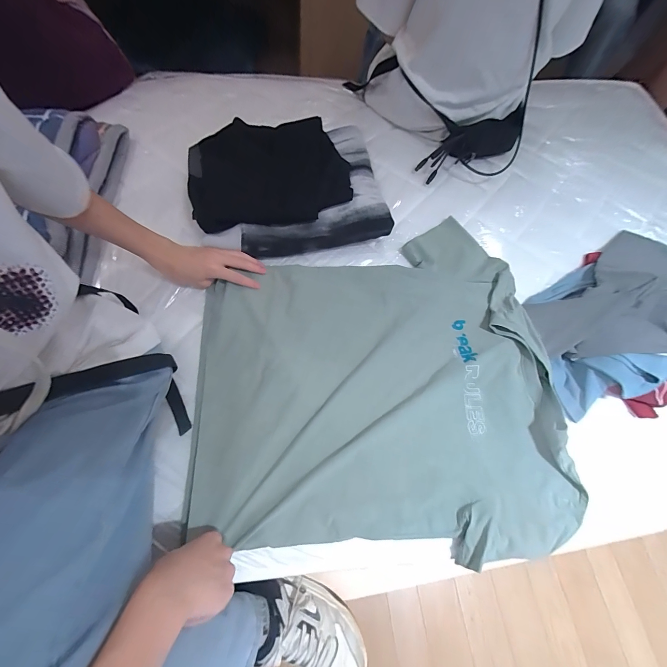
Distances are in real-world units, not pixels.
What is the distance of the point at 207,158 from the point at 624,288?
75.5 centimetres

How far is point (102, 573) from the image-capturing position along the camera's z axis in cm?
28.5

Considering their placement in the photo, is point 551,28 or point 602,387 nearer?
point 602,387

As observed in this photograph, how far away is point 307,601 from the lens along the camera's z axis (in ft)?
1.757

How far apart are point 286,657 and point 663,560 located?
1.128 metres

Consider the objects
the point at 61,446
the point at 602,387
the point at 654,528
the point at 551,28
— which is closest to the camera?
the point at 61,446

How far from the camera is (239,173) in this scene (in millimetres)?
568

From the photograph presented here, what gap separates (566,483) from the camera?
0.463 metres

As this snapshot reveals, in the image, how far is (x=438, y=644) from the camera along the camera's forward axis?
0.781 metres

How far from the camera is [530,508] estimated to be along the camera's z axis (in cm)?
44.0

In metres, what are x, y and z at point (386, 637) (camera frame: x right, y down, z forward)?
(0.136, 0.780, 0.796)

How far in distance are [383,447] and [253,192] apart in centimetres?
49.1

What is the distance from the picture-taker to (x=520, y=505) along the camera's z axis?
44.2 centimetres

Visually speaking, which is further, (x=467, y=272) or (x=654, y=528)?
(x=654, y=528)

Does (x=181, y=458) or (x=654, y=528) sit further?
(x=654, y=528)

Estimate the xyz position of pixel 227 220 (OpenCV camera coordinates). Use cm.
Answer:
(-18.8, -20.0, 54.9)

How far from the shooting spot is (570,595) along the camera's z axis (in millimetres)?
876

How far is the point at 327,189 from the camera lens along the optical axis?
582mm

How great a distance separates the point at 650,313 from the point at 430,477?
0.426 m

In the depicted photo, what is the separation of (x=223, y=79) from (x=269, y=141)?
321mm

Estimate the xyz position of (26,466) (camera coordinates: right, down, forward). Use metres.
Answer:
(-0.295, 0.128, 0.298)

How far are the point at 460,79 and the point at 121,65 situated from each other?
30.68 inches

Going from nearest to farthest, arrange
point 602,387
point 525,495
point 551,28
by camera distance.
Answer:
point 525,495, point 602,387, point 551,28
